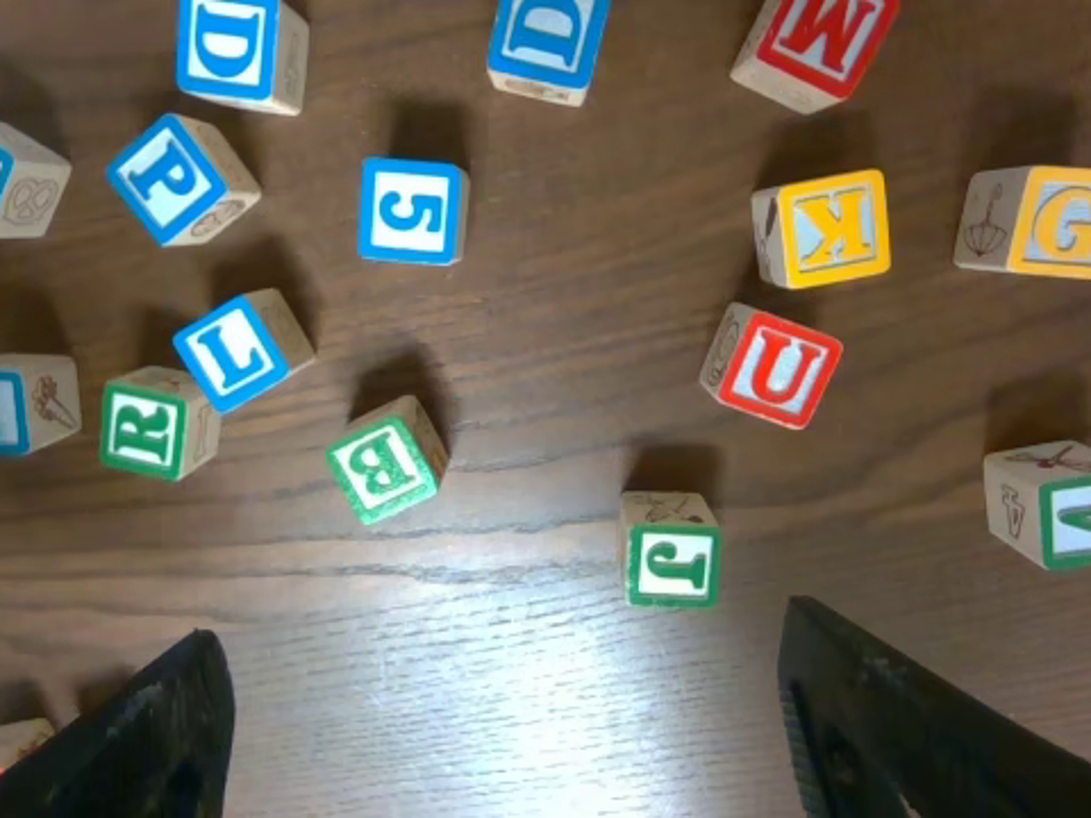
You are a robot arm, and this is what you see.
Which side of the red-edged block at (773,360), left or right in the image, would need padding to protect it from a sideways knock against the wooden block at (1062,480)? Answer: Right
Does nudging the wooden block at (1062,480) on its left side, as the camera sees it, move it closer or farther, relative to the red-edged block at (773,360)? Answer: Farther
